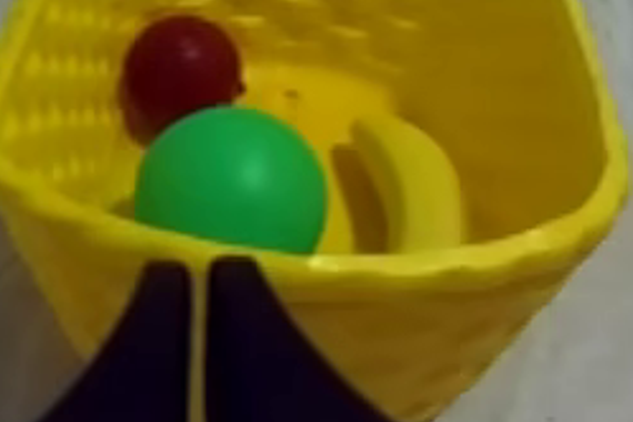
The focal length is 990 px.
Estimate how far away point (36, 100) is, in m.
0.331
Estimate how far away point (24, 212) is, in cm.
24.9
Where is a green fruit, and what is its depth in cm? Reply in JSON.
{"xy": [232, 174], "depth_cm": 32.0}
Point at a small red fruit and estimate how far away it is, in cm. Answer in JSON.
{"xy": [184, 59], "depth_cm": 39.3}
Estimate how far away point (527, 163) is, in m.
0.327
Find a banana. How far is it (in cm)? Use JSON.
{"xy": [410, 169], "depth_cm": 37.1}
